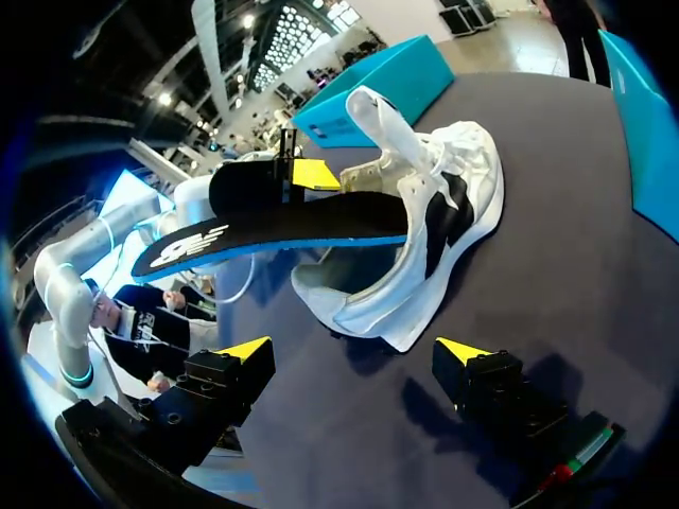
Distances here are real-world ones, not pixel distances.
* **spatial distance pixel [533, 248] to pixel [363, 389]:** 22.6 centimetres
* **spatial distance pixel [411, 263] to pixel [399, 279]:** 1.5 centimetres
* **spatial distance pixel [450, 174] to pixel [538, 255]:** 11.4 centimetres
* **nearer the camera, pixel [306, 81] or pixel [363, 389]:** pixel [363, 389]
